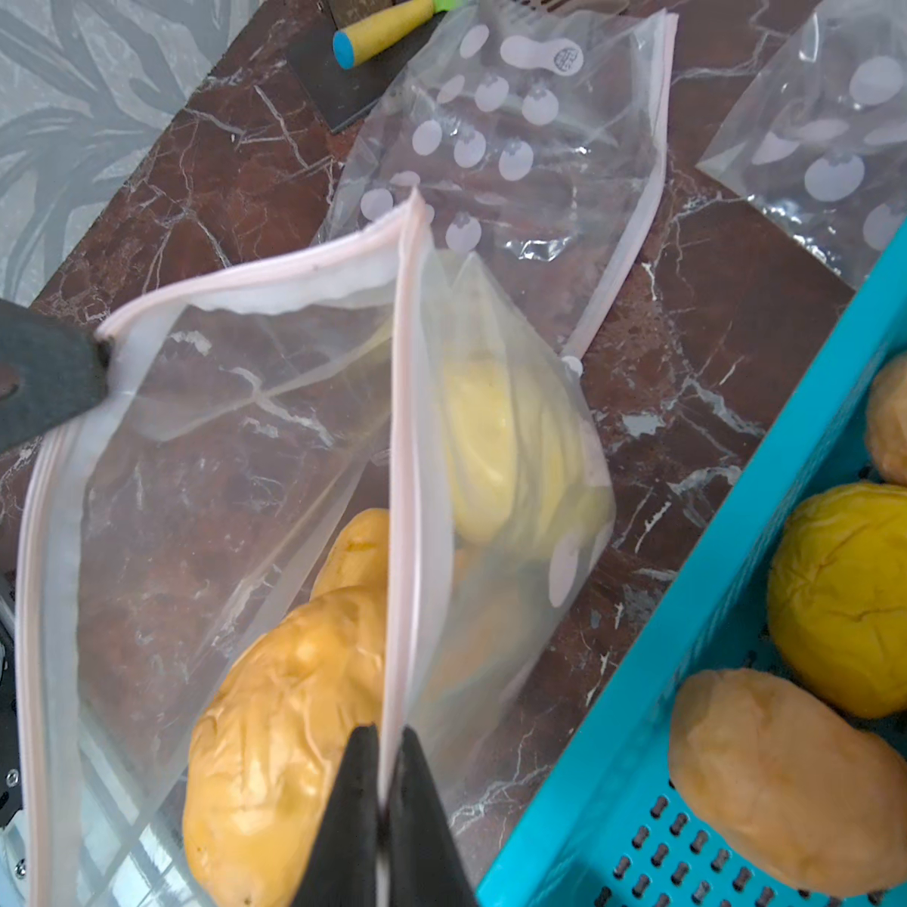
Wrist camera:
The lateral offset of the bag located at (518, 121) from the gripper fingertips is 99mm right.
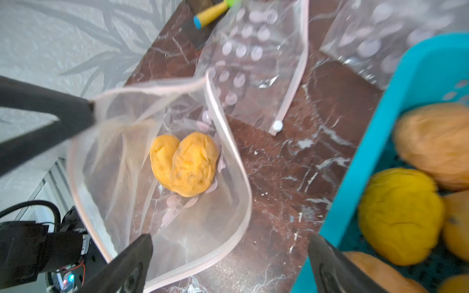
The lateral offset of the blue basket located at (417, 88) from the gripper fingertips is 190mm right.
